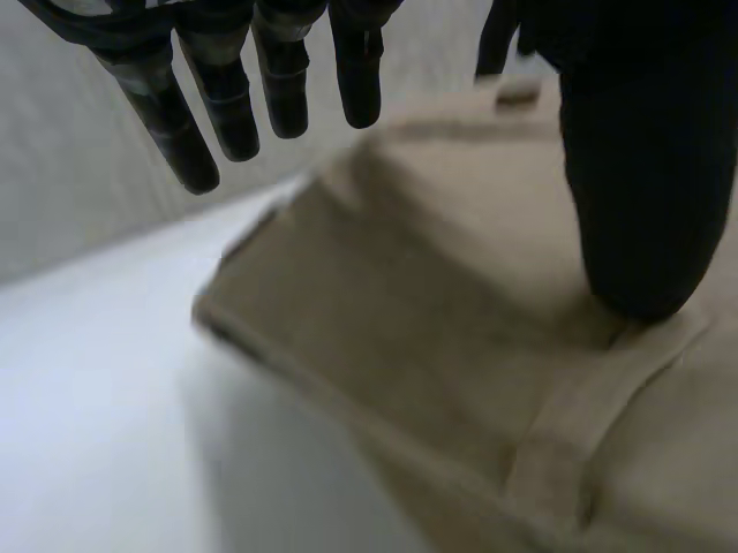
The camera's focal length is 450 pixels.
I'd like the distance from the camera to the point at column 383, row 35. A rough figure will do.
0.70 meters
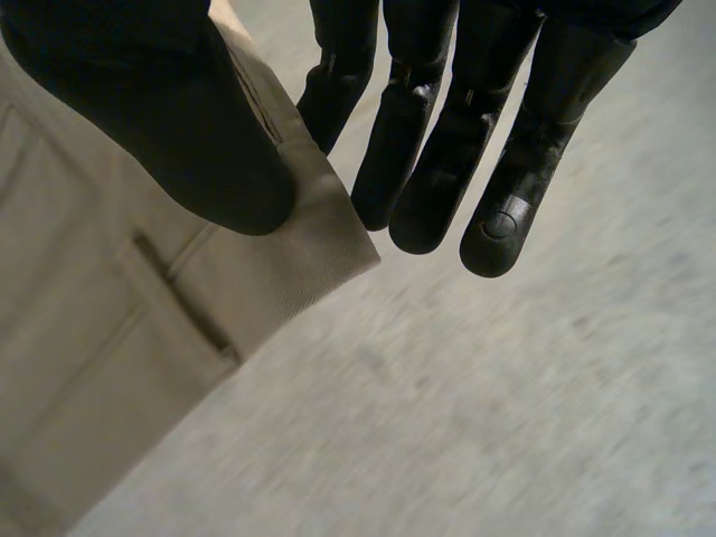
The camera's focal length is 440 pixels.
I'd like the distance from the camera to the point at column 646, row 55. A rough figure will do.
0.80 meters
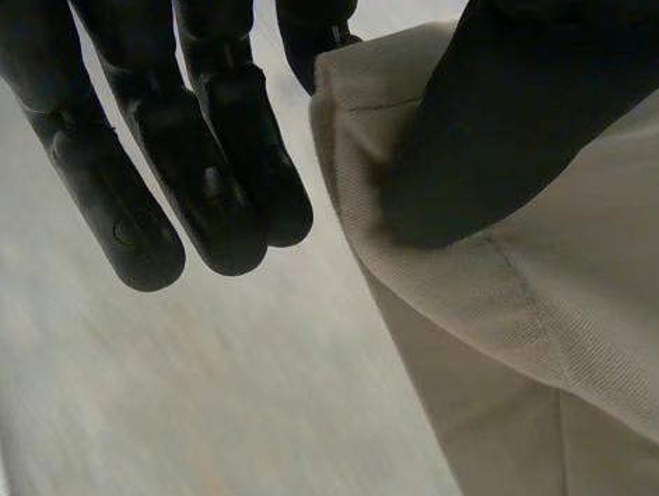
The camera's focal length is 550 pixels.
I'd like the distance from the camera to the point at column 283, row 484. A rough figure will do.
0.56 meters
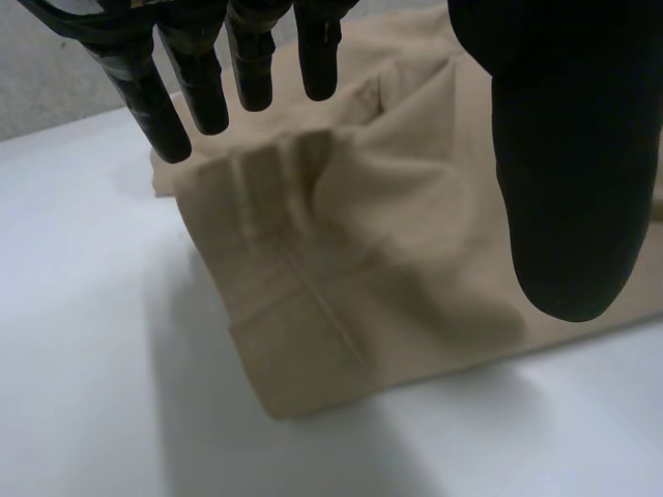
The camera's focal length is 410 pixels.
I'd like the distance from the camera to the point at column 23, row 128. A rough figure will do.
0.60 meters
